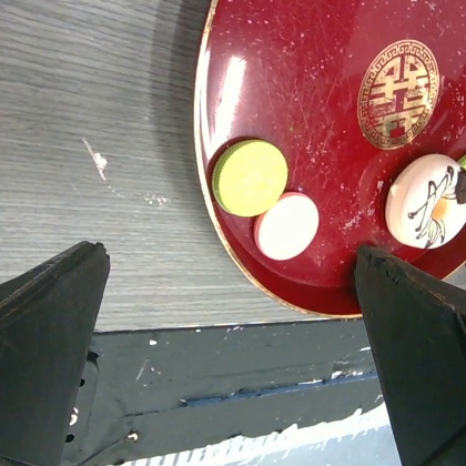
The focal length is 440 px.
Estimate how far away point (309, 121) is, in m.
0.255
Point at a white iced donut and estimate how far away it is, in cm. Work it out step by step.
Position in the image: (426, 216)
Edges: (414, 162), (439, 245)
Size in pixels = √((439 - 414)² + (245 - 162)²) = 87 px
Physical size ≈ 6.2 cm
Distance from the camera = focal length · physical size / size in pixels = 440 · 6.2 / 87 = 31.4 cm
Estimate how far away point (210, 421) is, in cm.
31.1
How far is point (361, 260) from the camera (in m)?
0.146
